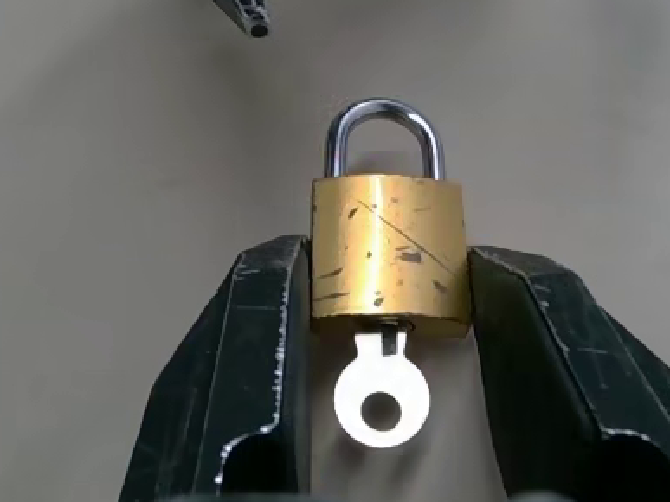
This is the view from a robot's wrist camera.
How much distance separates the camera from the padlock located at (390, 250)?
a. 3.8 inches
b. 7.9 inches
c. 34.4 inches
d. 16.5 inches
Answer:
a
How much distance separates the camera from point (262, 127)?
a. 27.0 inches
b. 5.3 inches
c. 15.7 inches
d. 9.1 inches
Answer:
b
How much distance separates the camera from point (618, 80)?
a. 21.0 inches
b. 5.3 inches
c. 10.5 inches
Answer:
b
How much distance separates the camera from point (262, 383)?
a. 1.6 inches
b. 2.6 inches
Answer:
b
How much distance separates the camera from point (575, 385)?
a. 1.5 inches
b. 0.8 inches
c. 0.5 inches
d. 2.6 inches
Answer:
d
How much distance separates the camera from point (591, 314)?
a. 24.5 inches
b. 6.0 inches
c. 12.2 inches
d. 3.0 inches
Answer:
d
